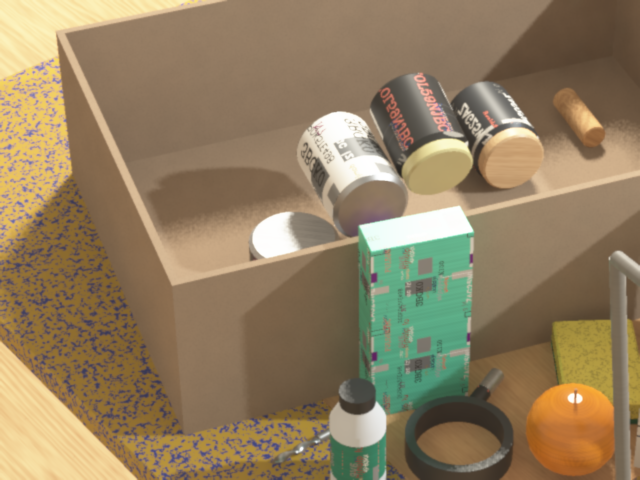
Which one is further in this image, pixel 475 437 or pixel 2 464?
pixel 2 464

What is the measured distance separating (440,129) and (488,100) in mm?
171

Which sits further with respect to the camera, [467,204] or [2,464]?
[2,464]

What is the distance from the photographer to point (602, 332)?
73.67 inches

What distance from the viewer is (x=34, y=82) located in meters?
2.238

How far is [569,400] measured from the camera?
68.47 inches

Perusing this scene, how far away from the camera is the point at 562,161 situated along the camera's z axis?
83.03 inches

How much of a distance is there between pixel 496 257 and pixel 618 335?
26.3 cm

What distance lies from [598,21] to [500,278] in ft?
1.589

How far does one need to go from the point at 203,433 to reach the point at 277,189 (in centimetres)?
34.4

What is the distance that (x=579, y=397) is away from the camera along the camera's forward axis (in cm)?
174.2

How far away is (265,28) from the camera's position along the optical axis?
2.079m

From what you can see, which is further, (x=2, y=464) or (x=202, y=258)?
(x=2, y=464)

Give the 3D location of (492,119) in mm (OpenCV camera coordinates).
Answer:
(168, -117, 2051)

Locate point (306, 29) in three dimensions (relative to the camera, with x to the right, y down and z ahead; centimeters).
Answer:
(-1.3, -21.0, 209.6)

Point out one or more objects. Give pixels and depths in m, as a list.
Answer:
- jar (421,133): 1.914 m
- bottle (357,433): 1.712 m

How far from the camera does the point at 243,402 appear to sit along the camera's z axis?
1.820 m

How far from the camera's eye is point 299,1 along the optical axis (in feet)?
6.800
